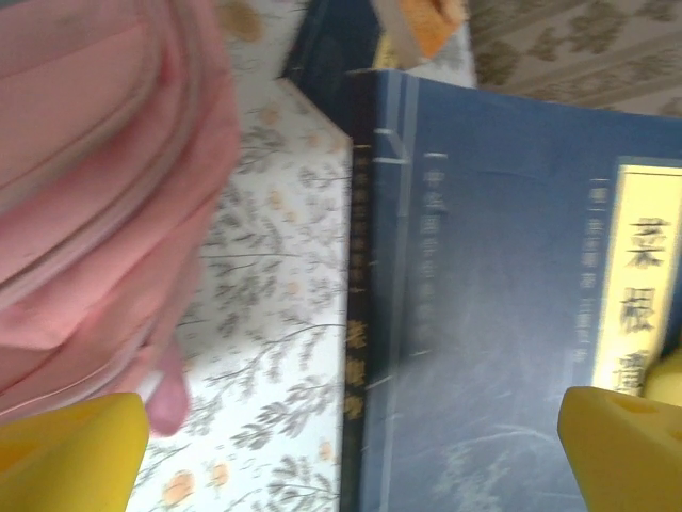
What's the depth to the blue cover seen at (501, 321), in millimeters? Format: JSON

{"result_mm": 114}

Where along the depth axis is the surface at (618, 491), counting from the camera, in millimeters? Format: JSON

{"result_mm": 75}

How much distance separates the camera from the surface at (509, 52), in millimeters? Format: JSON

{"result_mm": 633}

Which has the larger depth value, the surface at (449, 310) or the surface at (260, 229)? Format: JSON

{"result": "surface at (260, 229)"}

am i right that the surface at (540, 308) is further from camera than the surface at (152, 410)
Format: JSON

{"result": false}

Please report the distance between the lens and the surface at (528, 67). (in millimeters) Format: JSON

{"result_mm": 622}

